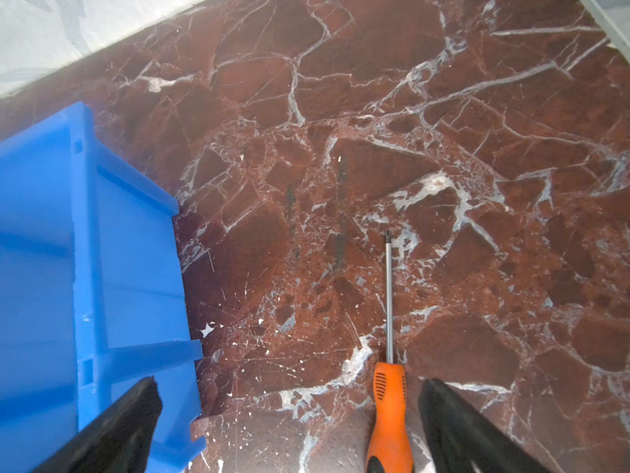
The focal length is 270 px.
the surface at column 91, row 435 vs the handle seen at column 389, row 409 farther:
handle seen at column 389, row 409
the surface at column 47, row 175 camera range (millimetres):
202
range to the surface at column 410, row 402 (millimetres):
205
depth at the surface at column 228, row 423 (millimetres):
212
